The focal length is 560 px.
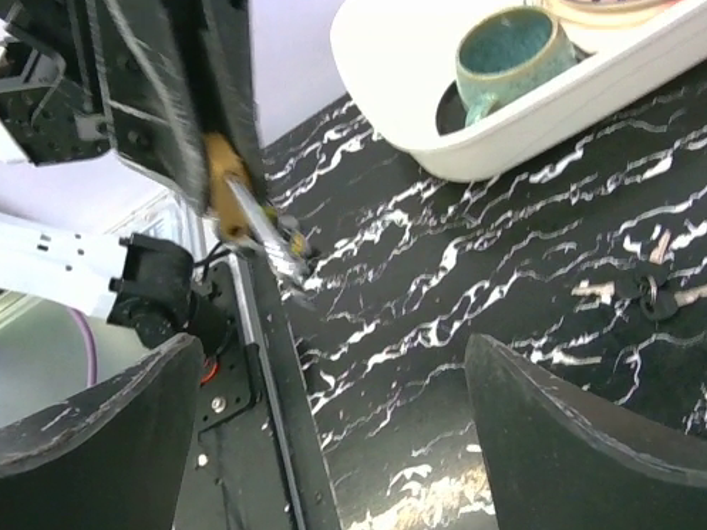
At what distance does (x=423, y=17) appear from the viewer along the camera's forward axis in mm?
687

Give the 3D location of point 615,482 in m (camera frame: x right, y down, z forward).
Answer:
(0.034, 0.029, 0.073)

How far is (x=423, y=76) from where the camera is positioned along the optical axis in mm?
646

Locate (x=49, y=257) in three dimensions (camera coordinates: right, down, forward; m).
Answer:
(-0.254, -0.006, 0.455)

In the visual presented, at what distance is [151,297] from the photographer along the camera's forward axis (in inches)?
19.02

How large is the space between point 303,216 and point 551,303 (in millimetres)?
303

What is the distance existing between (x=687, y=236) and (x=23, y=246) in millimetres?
526

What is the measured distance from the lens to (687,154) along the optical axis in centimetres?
46.0

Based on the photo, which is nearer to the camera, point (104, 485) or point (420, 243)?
point (104, 485)

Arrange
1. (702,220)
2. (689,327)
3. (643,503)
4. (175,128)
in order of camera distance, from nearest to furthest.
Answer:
(643,503), (175,128), (689,327), (702,220)

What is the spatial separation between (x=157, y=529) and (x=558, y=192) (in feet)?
1.519

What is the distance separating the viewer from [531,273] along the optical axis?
47.2 centimetres

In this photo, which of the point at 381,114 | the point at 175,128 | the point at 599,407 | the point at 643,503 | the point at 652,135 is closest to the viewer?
the point at 643,503

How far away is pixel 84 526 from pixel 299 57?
2.338 feet

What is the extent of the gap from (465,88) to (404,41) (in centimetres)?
21.4

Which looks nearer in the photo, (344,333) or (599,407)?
(599,407)

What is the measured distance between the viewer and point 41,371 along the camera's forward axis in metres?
0.734

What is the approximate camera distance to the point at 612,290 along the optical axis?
431mm

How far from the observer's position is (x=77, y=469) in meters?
0.078

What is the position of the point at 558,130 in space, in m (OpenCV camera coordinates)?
(0.181, -0.120, 0.497)

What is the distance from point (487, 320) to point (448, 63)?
32.2cm

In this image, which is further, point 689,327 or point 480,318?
point 480,318

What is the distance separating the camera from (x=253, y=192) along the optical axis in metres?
0.191
